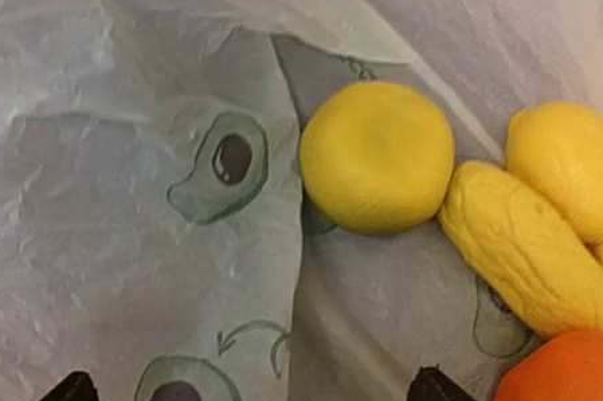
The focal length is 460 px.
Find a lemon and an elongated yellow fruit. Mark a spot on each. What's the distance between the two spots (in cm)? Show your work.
Lemon: at (379, 145), depth: about 18.7 cm
Elongated yellow fruit: at (552, 306), depth: about 16.8 cm
Difference across the image: about 11.1 cm
Depth difference = 18.7 - 16.8 = 1.9 cm
Total distance = sqrt(difference across the image^2 + depth difference^2) = sqrt(11.1^2 + 1.9^2) = 11.3 cm
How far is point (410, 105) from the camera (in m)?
0.19
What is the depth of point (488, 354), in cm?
18.5
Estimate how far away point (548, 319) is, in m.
0.17
